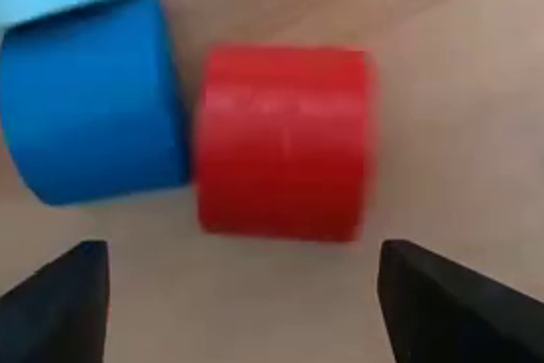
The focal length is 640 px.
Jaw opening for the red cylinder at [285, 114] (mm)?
Around 30 mm.
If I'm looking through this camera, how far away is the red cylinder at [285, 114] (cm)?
Around 10.5 cm.
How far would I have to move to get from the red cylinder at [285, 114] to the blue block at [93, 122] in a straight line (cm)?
Around 3.3 cm.
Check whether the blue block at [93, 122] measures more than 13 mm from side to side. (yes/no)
Yes.
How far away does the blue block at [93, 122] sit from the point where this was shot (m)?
Around 0.110 m.
